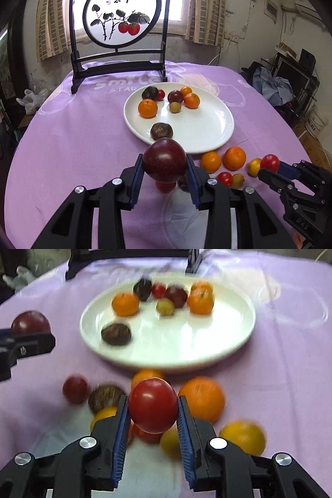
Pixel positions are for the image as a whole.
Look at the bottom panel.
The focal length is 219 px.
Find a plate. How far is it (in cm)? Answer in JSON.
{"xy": [223, 332], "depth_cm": 29.6}
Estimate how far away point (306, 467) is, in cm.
14.1
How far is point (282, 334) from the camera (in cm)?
28.3
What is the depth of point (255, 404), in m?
0.209
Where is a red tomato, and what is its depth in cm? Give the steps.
Pixel: (153, 405)
Opposite edges: (128, 406), (177, 406)
Span in pixels = 177 - 128 = 49 px
Actual span ≈ 2.5 cm
Depth = focal length × actual span / span in pixels = 219 × 2.5 / 49 = 11.2 cm
